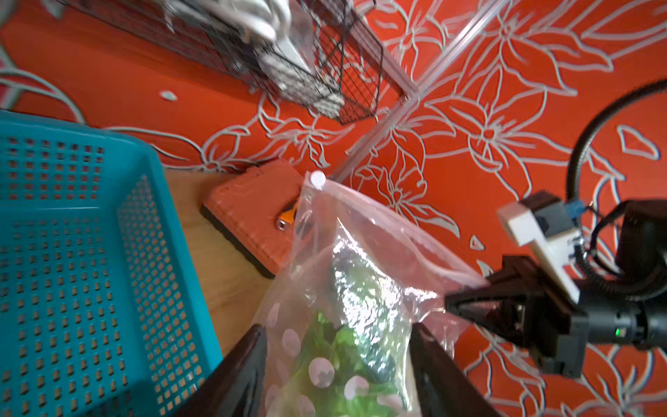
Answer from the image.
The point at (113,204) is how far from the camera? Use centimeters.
Around 32.4 centimeters.
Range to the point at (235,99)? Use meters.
Looks like 0.434 meters.
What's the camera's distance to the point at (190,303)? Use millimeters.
Its depth is about 240 millimeters.
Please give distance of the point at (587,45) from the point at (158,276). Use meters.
Approximately 0.899 meters.
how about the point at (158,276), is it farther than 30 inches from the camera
nope
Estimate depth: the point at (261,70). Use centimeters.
Close to 26.5 centimeters.
